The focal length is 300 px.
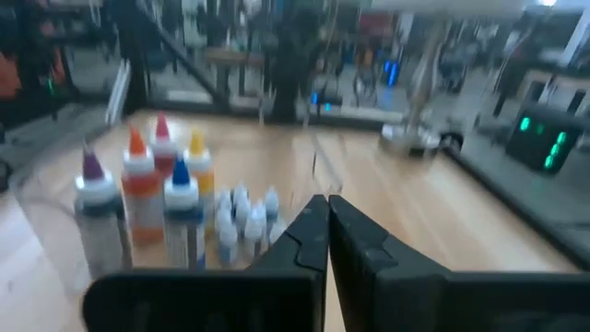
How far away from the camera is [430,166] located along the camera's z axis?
592mm

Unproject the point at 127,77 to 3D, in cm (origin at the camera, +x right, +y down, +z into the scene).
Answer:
(-39.1, -20.6, 69.0)

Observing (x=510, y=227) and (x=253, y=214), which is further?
(x=510, y=227)

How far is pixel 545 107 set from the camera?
320.8 cm

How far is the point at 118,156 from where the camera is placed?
19.42 inches

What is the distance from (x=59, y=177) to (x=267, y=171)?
29.6 cm

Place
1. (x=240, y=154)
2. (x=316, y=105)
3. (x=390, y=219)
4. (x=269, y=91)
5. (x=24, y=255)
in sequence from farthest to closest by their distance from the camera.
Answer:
(x=316, y=105), (x=269, y=91), (x=240, y=154), (x=390, y=219), (x=24, y=255)

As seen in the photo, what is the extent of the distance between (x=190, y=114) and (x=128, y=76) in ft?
0.527

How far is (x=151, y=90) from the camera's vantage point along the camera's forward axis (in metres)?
0.734

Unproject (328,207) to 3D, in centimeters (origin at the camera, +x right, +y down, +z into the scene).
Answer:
(1.1, 1.4, 10.1)

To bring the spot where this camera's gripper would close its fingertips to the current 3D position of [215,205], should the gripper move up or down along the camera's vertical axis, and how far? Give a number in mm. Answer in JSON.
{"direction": "down", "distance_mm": 24}

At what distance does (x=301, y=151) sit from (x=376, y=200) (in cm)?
19.8

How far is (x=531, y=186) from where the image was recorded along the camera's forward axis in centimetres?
265.0

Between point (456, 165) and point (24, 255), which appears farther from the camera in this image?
point (456, 165)

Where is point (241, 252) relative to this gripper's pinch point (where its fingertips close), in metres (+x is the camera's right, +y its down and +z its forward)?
(-0.066, 0.069, 0.196)

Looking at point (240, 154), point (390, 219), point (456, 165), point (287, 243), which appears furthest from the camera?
point (456, 165)

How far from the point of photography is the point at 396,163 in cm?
58.5

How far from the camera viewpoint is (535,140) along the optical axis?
309.4 centimetres

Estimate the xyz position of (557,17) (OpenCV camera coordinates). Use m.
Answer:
(2.747, -1.565, 3.130)

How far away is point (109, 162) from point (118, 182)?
2.77 inches

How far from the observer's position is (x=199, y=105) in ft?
2.433

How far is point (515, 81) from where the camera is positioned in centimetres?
351.1

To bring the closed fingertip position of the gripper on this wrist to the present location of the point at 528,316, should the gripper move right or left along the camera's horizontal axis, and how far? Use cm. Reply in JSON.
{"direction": "right", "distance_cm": 1.8}

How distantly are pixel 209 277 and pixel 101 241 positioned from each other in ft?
0.806

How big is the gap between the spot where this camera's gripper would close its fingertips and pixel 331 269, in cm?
21.3

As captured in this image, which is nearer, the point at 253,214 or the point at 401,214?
the point at 253,214

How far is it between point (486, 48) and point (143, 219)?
14.636 ft
